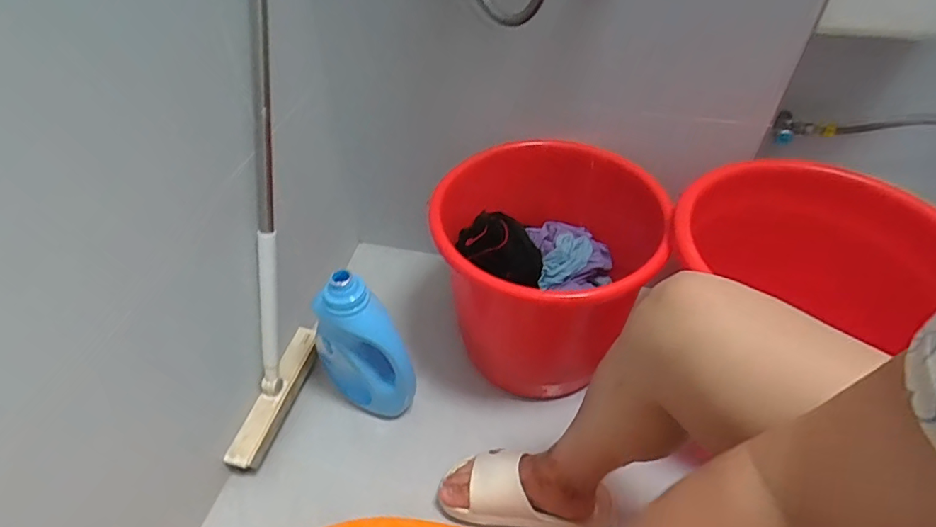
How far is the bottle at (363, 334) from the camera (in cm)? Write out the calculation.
Edges: (327, 281), (398, 417)
Actual size ≈ 23.3 cm
Apparent size = √((398 − 327)² + (417 − 281)²) = 153 px
Focal length ≈ 520 px
Distance from the camera = focal length × actual size ÷ apparent size = 520 × 23.3 ÷ 153 = 79.2 cm
